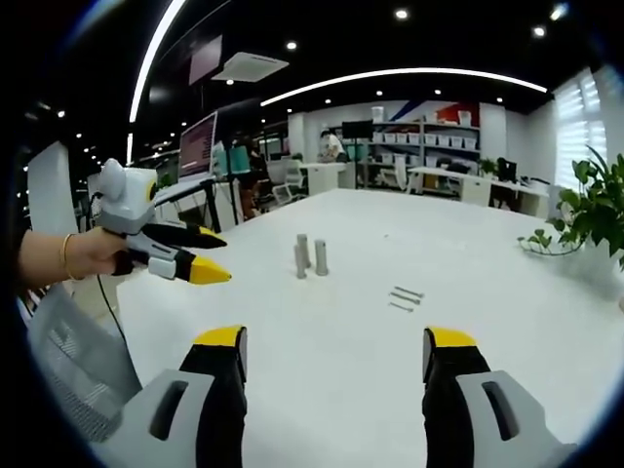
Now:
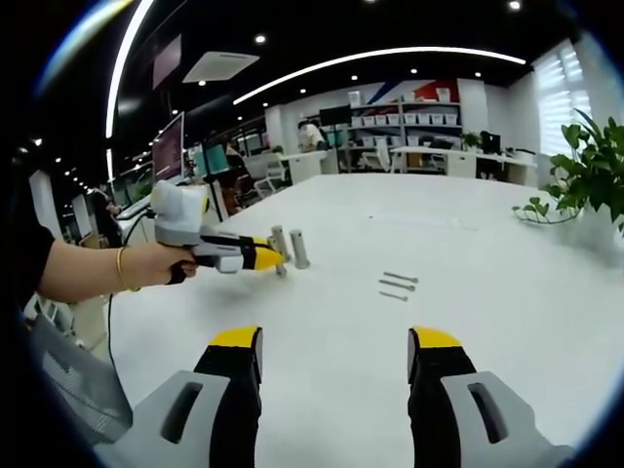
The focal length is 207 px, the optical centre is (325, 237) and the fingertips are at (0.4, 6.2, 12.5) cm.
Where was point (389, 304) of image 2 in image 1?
[397, 315]
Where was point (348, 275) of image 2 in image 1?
[363, 285]
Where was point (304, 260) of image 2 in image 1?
[324, 268]
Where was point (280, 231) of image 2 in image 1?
[305, 239]
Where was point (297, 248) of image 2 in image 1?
[319, 256]
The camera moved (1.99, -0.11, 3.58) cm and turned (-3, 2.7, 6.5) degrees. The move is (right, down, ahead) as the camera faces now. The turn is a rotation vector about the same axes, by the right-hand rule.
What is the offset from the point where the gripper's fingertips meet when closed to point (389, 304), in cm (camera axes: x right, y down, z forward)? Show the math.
In image 1: (397, 315)
Lens distortion: too large to triangulate
Depth ≈ 24.1 cm
Right of the camera ≈ 8.0 cm
Down from the camera ≈ 8.4 cm
Offset = (right, down, depth) - fingertips = (8.0, 8.4, 24.1) - (0.4, 6.2, 12.5) = (7.6, 2.2, 11.6) cm
Between the fingers? no
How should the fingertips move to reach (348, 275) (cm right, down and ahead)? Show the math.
In image 1: (363, 285)
Lens distortion: small
With the camera's turn undone = (363, 285) rotated by (3, -2.7, -6.5) degrees = (357, 269)
Parallax in x = 357 - 348 = 9 px, too small to triangulate
Depth ≈ 30.8 cm
Right of the camera = (x - centre x) · depth / focal length = (348 - 325) · 30.8 / 207 = 3.4 cm
Down from the camera = (y - centre y) · depth / focal length = (275 - 237) · 30.8 / 207 = 5.7 cm
Offset = (right, down, depth) - fingertips = (3.4, 5.7, 30.8) - (0.4, 6.2, 12.5) = (3.0, -0.5, 18.3) cm
Between the fingers? no
